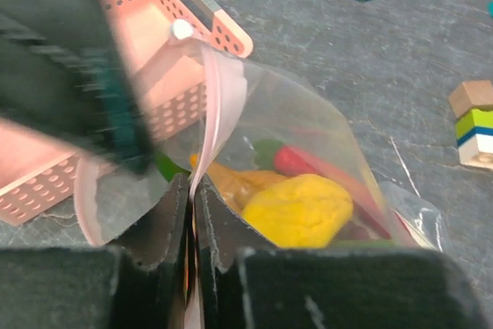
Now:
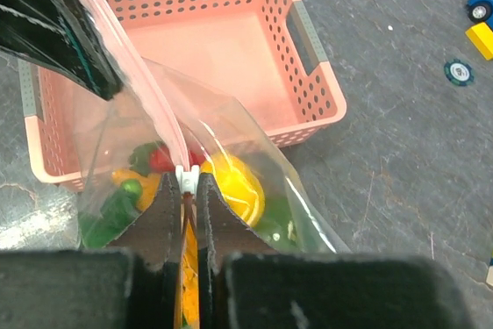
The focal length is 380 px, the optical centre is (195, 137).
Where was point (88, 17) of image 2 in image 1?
moved
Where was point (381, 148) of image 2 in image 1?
[313, 79]
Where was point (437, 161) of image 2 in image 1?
[371, 72]
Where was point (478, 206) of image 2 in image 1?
[425, 98]
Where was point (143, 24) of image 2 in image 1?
hidden
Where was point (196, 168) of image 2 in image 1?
moved
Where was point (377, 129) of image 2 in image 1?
[303, 63]
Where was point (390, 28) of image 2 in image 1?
out of view
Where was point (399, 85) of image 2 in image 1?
[310, 19]
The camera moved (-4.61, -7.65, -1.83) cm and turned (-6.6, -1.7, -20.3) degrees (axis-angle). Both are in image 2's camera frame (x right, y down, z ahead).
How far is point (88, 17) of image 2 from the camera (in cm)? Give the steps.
In image 1: it moved, so can't triangulate
Estimated depth ≈ 17.1 cm
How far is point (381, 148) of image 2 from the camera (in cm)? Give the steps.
In image 1: (313, 79)
Lens distortion: small
Corrected for the turn = (313, 79) rotated by (6.6, 1.7, 20.3) degrees = (349, 82)
Parallax in y = 82 - 148 = -66 px
Pixels from centre = 82 - 137 = -55 px
Depth = (focal length * move down - pixels from centre * move ahead) / parallax = (380 * (-7.65) - (-55) * (-1.83)) / (-66) = (-2907 - 100.65) / (-66) = -3007.65 / (-66) = 45.6 cm
